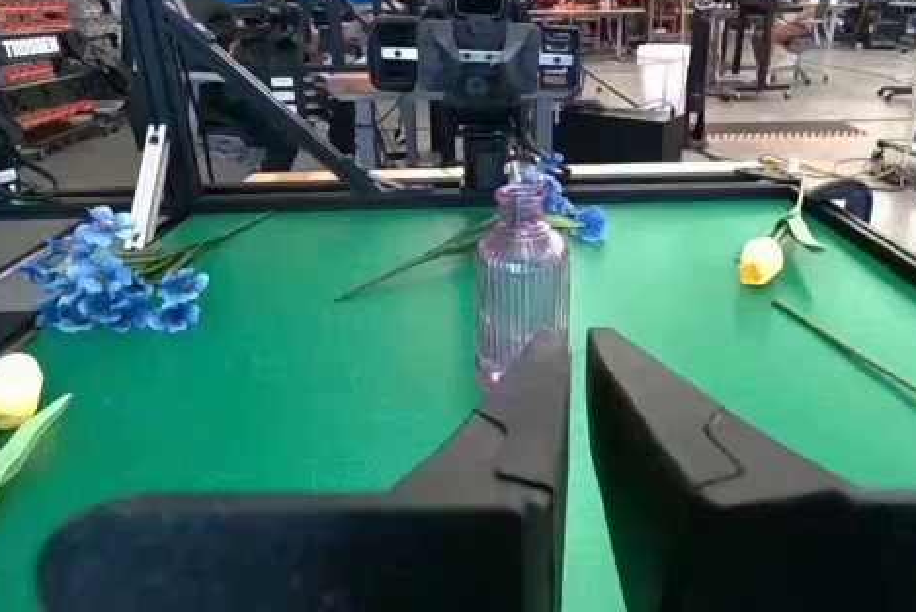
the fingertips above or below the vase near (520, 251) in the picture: below
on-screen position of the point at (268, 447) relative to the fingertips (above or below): below
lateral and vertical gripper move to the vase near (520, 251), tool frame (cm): left 0.3 / down 7.1
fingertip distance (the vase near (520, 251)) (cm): 26.6
